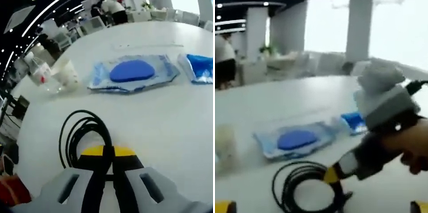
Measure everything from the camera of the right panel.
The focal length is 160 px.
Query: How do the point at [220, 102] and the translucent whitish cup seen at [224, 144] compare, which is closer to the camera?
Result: the translucent whitish cup seen at [224, 144]
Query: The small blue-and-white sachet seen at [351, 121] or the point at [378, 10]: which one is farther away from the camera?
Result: the point at [378, 10]
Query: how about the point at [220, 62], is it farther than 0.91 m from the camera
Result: yes
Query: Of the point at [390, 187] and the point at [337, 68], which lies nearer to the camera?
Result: the point at [390, 187]
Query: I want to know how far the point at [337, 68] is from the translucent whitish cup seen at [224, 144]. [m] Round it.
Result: roughly 2.5 m
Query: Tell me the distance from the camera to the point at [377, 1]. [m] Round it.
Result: roughly 2.4 m
